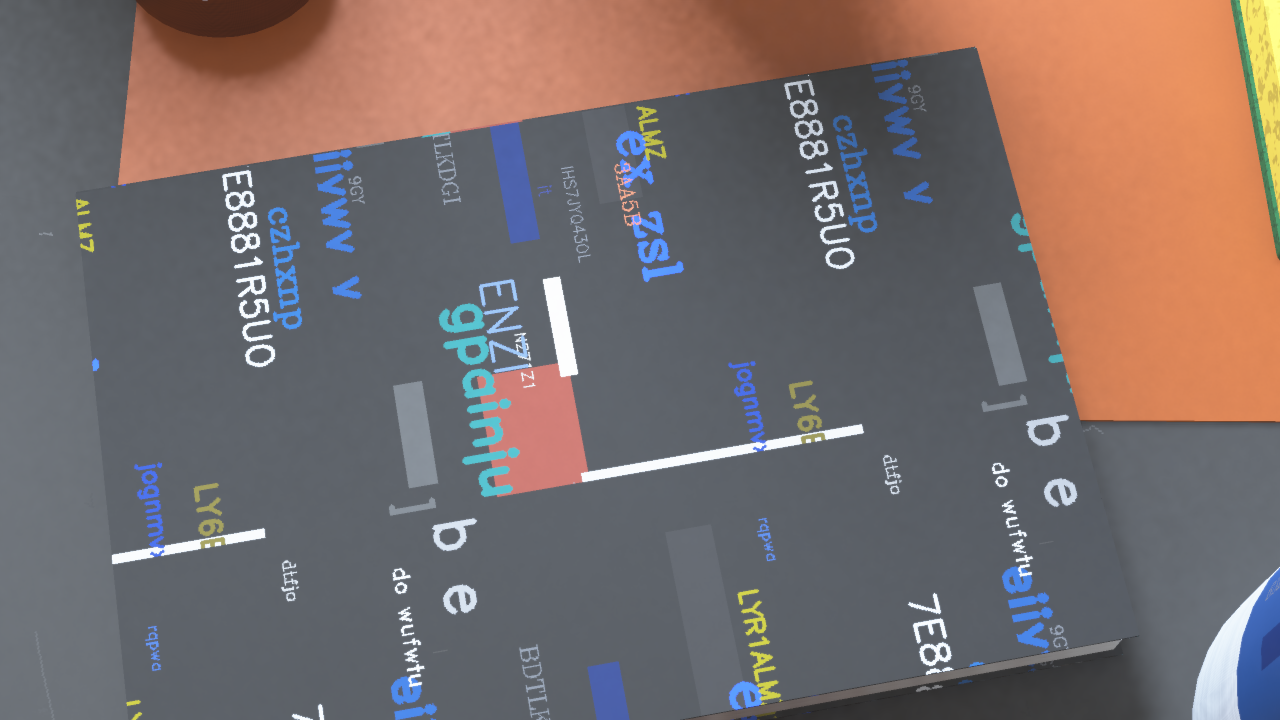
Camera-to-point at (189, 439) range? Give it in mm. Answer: 514 mm.
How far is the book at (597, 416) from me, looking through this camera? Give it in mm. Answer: 517 mm.
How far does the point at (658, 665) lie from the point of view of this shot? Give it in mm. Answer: 495 mm.
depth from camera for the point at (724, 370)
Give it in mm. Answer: 521 mm.
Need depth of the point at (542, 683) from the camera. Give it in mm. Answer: 493 mm.
